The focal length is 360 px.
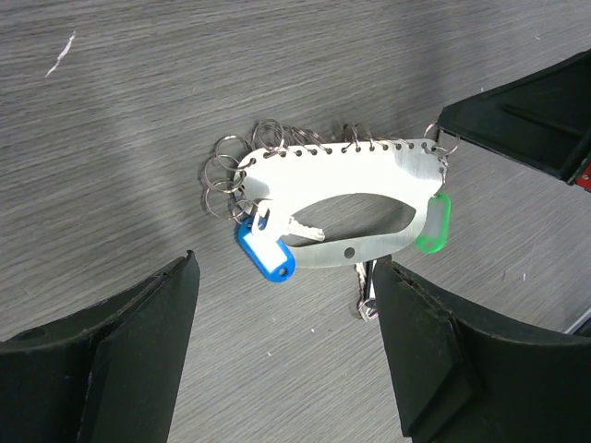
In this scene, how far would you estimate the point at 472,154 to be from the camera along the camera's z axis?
0.312 meters

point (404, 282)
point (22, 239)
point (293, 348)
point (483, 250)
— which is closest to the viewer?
point (404, 282)

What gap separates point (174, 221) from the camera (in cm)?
20.1

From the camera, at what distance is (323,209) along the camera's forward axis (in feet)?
0.806

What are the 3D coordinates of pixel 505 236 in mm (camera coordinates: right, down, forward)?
(201, 13, 345)

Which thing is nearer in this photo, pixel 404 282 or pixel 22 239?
pixel 404 282

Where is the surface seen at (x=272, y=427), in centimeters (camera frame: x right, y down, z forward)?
(-1.6, 13.8, 24.3)

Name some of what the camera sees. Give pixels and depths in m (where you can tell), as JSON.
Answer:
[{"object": "metal key shaft", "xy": [361, 277], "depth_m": 0.265}, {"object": "keyring", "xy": [337, 199]}, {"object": "green-tagged key", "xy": [433, 223], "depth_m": 0.275}, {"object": "blue-tagged key", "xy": [265, 255], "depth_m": 0.221}]

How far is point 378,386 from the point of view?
284 millimetres

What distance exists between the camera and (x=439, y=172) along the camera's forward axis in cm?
26.5

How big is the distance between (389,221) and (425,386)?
18.7 centimetres

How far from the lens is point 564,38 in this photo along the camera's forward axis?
1.182 ft

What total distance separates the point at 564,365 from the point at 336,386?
23.8cm

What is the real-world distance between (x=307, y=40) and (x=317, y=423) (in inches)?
10.34

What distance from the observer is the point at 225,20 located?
20.3 centimetres

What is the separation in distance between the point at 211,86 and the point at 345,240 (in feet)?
0.433

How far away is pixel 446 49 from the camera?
28.6 centimetres

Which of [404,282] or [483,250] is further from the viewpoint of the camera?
[483,250]
